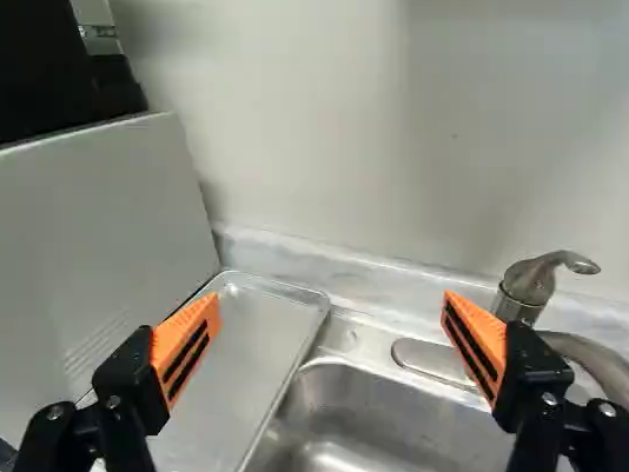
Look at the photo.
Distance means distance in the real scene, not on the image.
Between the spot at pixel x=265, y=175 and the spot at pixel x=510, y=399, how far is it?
About 0.451 meters apart.
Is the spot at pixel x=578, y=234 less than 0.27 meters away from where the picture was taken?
No
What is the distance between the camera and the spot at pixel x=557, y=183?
Around 0.328 meters.
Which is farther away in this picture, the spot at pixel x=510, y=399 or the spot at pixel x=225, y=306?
The spot at pixel x=225, y=306, by depth.
